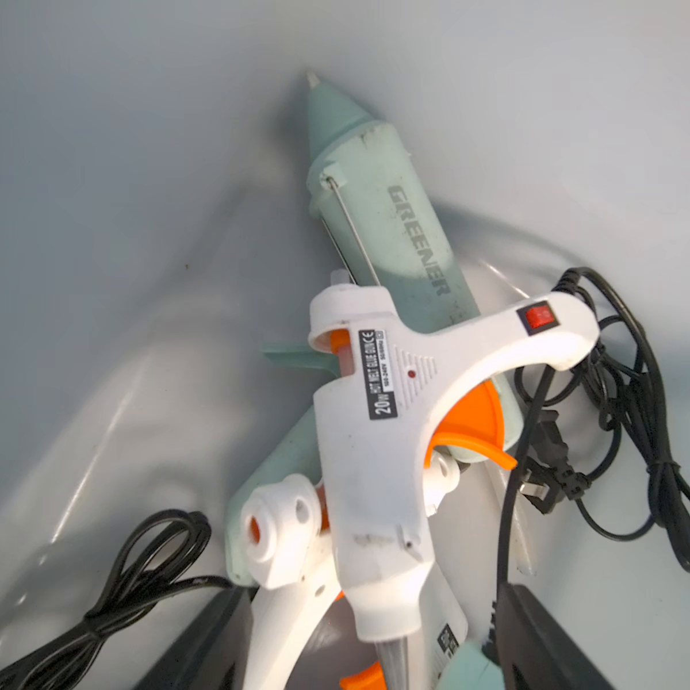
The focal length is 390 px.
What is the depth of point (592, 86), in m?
0.110
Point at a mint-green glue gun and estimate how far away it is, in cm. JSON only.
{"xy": [389, 226], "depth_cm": 14.6}
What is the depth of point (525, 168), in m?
0.147
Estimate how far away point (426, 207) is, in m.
0.151
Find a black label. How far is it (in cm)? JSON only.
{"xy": [379, 374], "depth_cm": 13.1}
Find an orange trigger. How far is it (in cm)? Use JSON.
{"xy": [471, 421], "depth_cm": 14.1}
